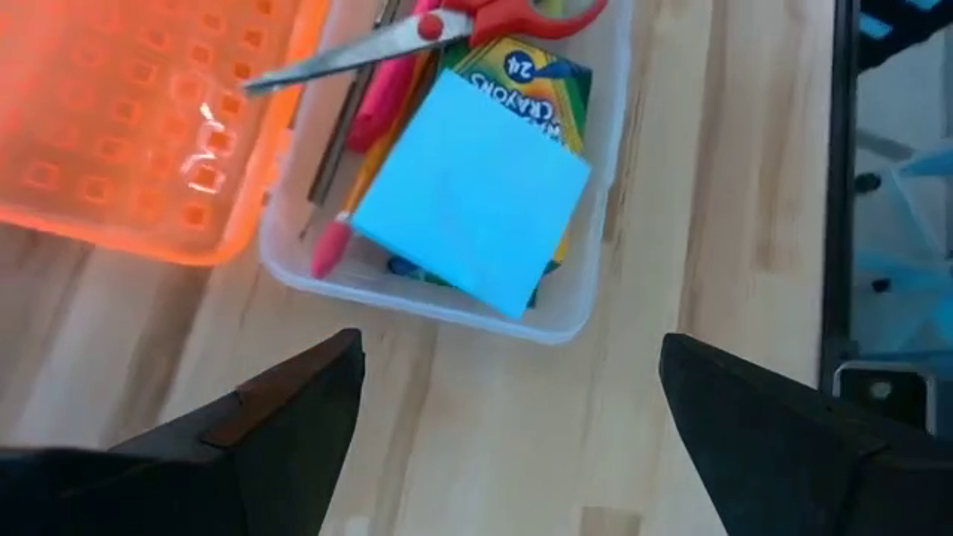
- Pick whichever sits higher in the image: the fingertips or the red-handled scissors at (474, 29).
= the red-handled scissors at (474, 29)
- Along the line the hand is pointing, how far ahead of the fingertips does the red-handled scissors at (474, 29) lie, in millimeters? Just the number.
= 135
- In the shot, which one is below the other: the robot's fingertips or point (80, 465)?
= point (80, 465)
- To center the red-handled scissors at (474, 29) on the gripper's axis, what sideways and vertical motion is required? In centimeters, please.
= left by 1.3, then up by 8.4
